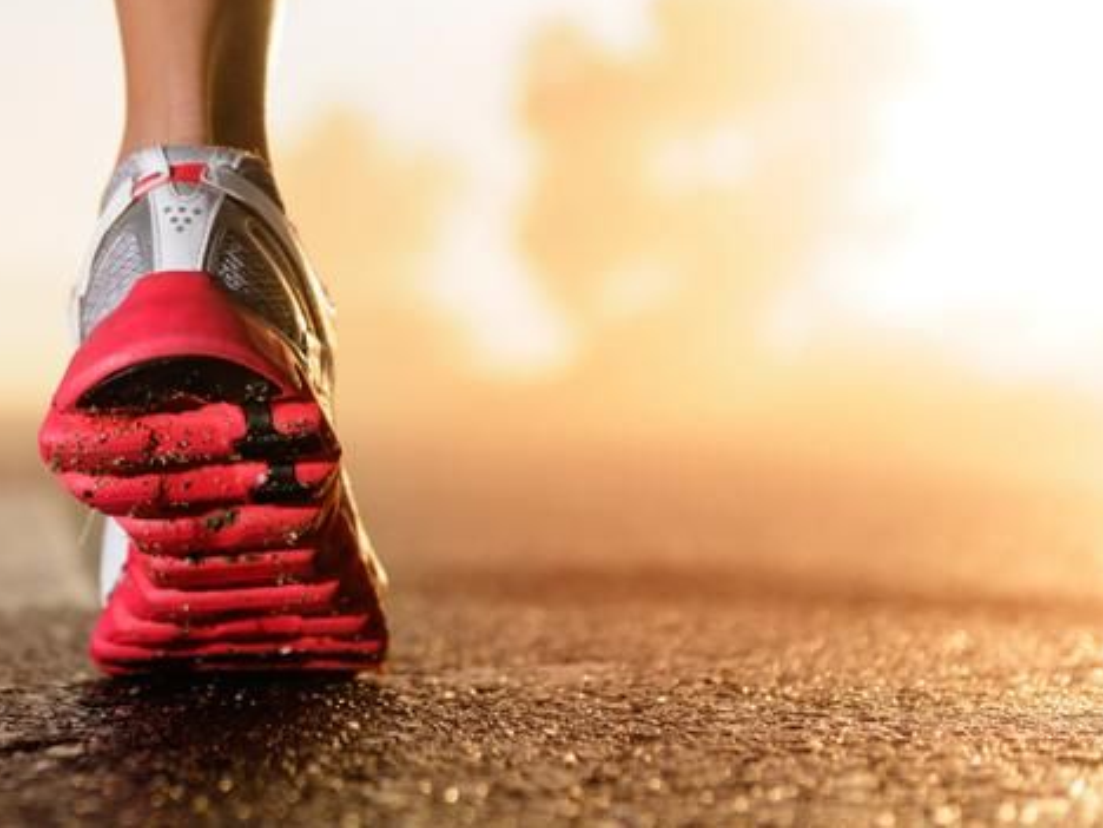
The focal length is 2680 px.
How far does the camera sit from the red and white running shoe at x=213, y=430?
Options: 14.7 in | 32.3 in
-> 32.3 in
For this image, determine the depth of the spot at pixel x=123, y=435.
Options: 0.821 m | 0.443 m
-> 0.821 m
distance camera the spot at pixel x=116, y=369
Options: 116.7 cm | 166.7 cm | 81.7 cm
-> 81.7 cm
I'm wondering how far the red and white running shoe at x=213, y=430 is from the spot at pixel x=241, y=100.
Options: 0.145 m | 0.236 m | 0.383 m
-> 0.145 m
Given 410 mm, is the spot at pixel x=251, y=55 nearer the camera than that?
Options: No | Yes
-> No
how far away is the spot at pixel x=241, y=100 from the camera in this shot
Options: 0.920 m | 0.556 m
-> 0.920 m
